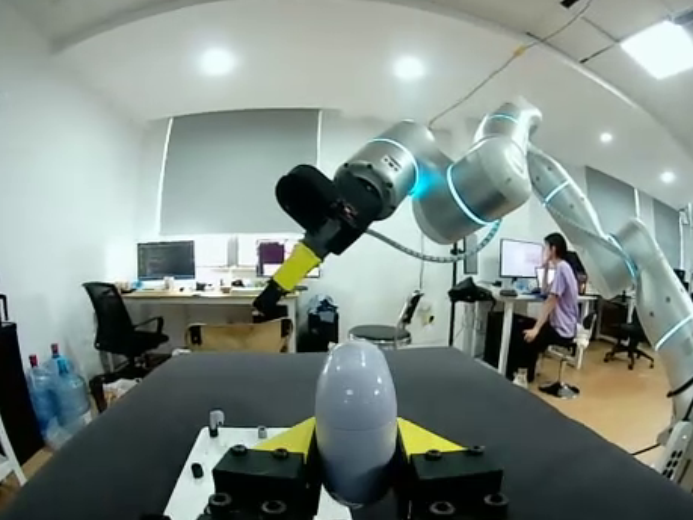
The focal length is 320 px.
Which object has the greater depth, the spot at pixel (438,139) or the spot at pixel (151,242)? the spot at pixel (438,139)
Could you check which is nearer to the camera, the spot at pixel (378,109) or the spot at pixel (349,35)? the spot at pixel (349,35)
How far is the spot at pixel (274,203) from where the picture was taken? about 9.3ft
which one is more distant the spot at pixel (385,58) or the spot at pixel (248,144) the spot at pixel (248,144)
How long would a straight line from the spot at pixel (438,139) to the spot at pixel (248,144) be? about 6.2ft
